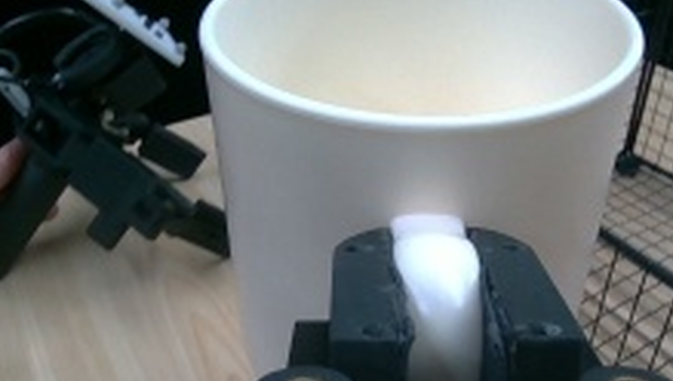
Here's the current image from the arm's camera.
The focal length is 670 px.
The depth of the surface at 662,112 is 51.6 cm.
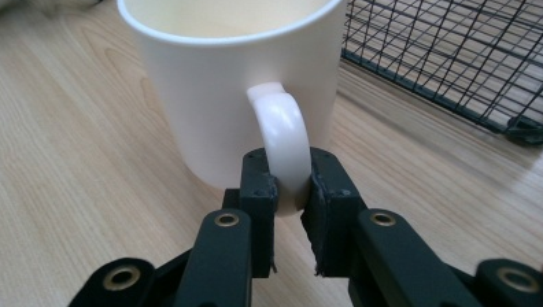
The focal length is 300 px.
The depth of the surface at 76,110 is 20.3 cm.
